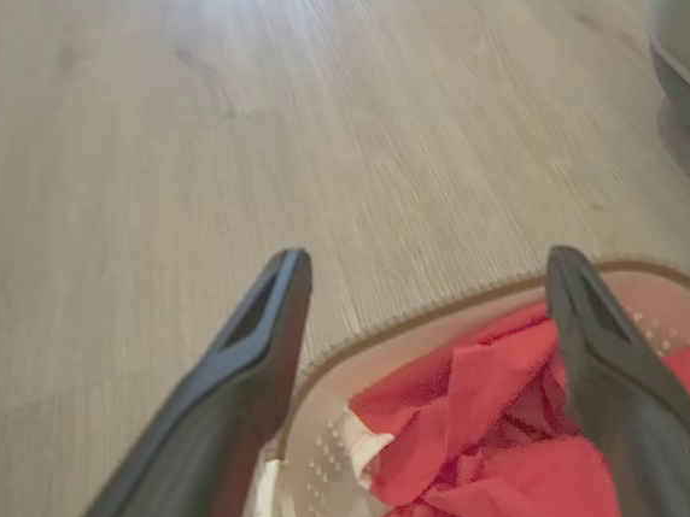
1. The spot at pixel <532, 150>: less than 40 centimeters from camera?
no
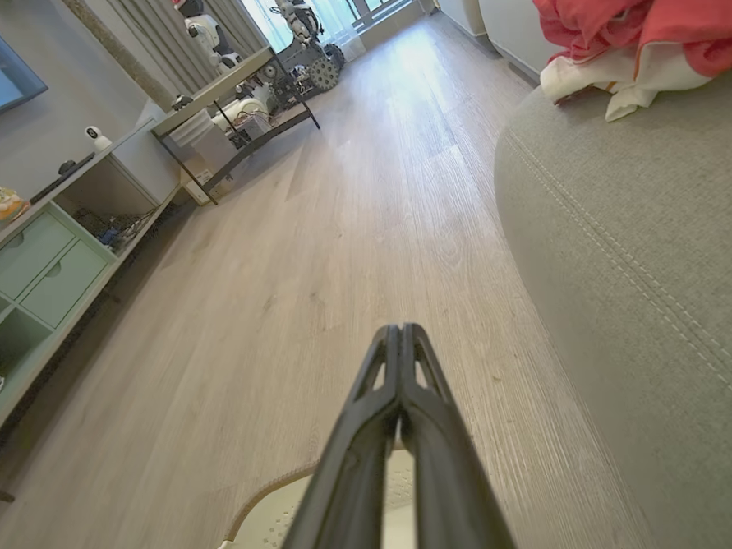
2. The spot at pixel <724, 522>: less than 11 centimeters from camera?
no
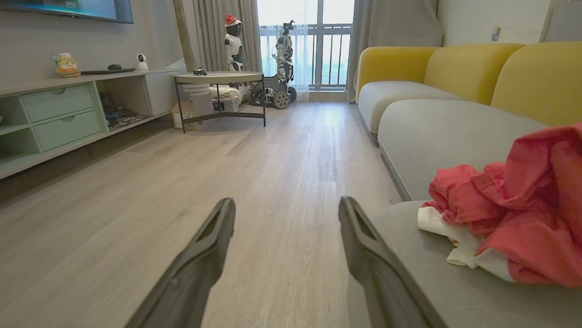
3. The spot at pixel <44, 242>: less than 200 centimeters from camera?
yes
